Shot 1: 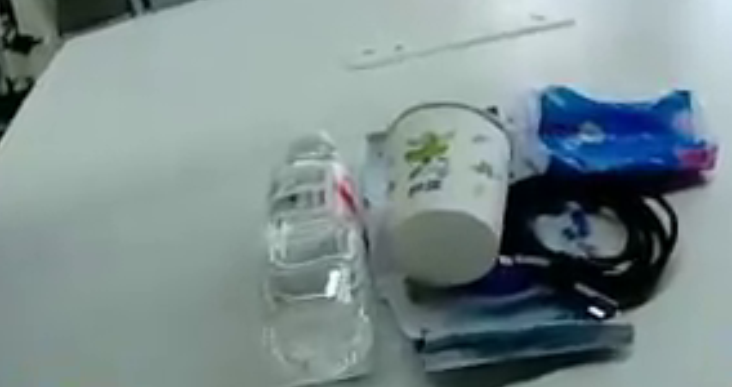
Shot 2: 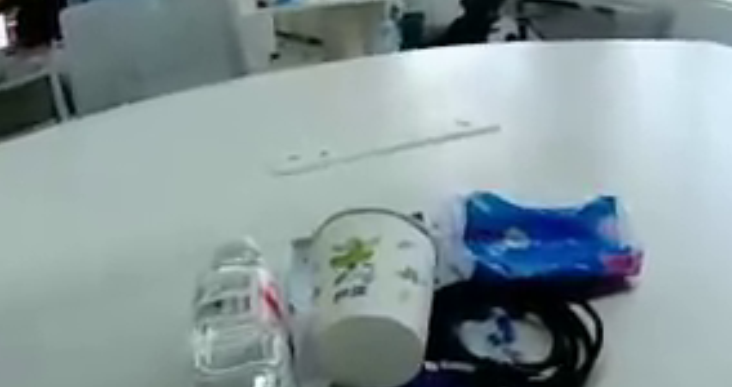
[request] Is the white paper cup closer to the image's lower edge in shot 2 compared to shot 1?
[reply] yes
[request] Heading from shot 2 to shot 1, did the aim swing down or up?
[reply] down
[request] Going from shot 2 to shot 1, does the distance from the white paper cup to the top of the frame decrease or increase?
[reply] decrease
